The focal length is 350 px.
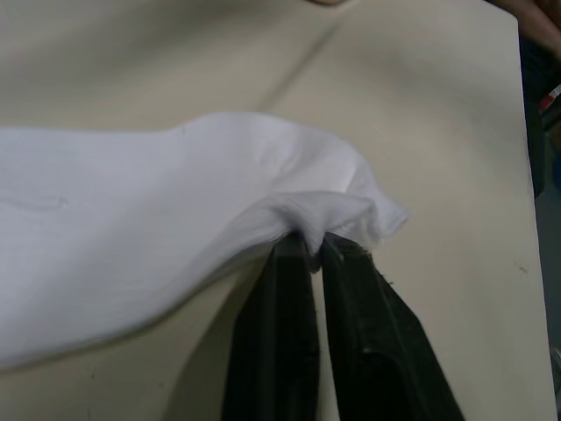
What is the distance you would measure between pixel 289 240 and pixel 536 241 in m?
0.143

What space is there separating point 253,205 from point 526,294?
117 mm

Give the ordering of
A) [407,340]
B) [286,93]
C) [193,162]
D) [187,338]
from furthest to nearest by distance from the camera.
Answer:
1. [286,93]
2. [193,162]
3. [187,338]
4. [407,340]

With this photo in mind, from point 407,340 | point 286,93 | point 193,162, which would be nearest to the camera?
point 407,340

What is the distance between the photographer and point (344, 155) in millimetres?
130

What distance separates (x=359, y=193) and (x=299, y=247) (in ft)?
0.160

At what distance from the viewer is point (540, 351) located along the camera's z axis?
12.3 centimetres

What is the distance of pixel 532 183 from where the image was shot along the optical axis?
0.649 ft

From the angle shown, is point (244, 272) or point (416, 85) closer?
point (244, 272)

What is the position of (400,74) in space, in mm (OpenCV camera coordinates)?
(81, -92, 239)

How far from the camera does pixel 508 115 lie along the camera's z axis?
25.2 centimetres

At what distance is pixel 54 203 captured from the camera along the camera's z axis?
94mm

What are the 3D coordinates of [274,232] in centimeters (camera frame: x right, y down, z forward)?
(-0.2, 0.6, 9.6)

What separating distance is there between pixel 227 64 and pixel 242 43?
27 mm

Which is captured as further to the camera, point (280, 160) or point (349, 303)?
point (280, 160)

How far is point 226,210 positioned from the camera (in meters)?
0.105

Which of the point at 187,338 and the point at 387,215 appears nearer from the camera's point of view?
the point at 187,338

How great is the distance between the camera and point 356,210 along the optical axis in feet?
0.365

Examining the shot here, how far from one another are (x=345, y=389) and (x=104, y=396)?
0.052 m

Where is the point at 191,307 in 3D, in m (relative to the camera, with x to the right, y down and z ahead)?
(-0.023, 0.025, 0.088)

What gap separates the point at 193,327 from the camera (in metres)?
0.085

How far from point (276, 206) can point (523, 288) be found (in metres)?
0.113

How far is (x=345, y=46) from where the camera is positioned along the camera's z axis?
0.791 ft
